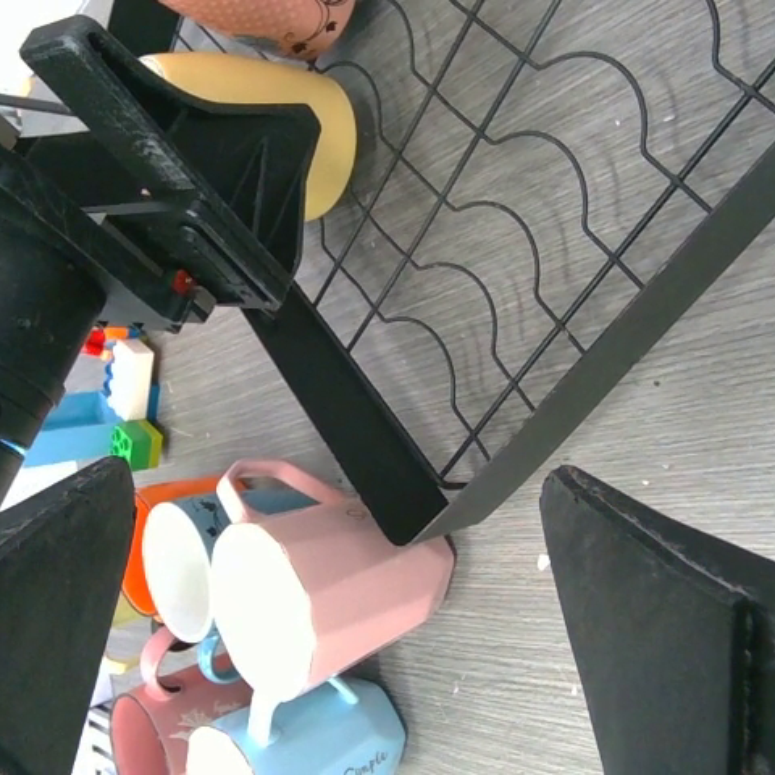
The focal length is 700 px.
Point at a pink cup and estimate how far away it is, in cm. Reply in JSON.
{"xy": [322, 593], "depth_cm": 30.5}
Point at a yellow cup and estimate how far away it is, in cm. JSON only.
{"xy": [228, 79], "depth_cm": 33.4}
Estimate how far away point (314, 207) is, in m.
0.372
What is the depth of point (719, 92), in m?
0.261
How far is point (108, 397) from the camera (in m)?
0.619
